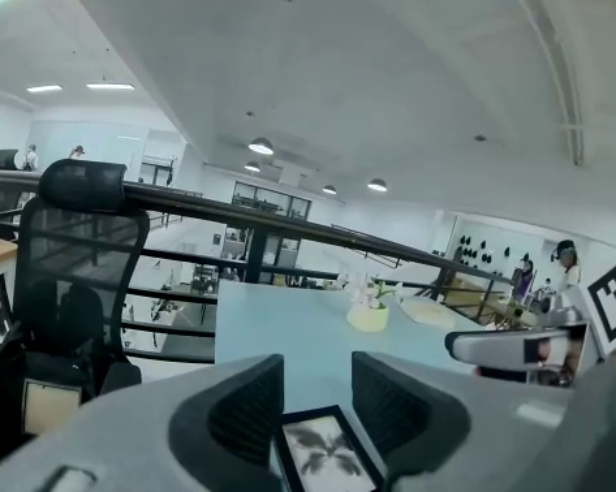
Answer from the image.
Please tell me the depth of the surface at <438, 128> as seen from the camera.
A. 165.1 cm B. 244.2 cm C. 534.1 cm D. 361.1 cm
B

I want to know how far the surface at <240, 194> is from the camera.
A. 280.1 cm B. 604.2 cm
B

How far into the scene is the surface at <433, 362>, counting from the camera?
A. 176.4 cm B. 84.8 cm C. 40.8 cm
C

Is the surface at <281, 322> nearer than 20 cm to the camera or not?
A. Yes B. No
B

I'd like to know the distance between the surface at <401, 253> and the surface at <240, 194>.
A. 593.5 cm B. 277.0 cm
A

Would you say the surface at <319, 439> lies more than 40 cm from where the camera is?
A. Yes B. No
B

